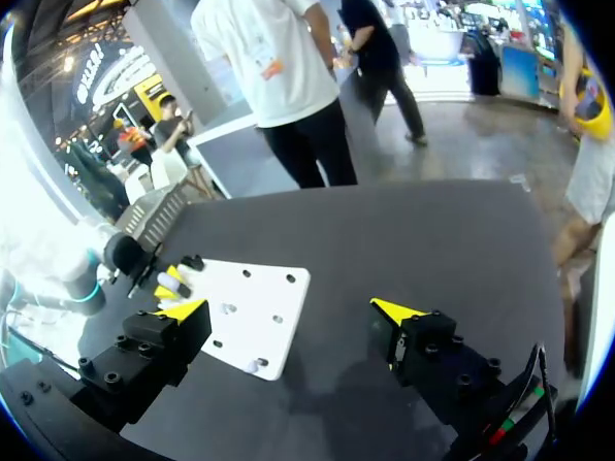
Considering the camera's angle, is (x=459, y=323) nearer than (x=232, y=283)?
Yes

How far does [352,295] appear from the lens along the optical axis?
26.1cm

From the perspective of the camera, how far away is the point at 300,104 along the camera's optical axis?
68.8 centimetres

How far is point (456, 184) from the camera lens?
30.0 centimetres

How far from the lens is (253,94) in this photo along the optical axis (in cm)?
68.4

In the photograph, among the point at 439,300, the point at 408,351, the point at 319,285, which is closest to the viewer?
the point at 408,351

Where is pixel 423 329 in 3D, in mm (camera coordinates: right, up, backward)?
(41, -35, -64)

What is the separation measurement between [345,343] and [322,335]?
0.03 metres

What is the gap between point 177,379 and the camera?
5.6 centimetres

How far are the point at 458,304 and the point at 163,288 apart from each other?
45.9 centimetres

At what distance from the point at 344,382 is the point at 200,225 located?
0.47 meters

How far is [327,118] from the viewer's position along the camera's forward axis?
74.5 cm

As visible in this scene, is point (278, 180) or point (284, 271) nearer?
point (284, 271)

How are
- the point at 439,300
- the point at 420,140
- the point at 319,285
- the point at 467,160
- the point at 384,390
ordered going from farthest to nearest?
the point at 420,140 → the point at 467,160 → the point at 319,285 → the point at 439,300 → the point at 384,390

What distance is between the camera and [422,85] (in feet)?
7.03

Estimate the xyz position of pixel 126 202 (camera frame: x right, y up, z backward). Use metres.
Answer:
(-2.411, 0.366, -2.164)

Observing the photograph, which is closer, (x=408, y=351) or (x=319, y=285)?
(x=408, y=351)

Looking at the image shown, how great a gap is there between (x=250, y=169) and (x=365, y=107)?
113.4cm

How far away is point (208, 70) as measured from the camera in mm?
2230

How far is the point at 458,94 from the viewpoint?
1.78 metres

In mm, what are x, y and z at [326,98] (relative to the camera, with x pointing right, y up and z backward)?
(75, 488, -702)

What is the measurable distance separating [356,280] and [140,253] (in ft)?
1.31

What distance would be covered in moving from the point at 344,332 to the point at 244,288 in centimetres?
16.8
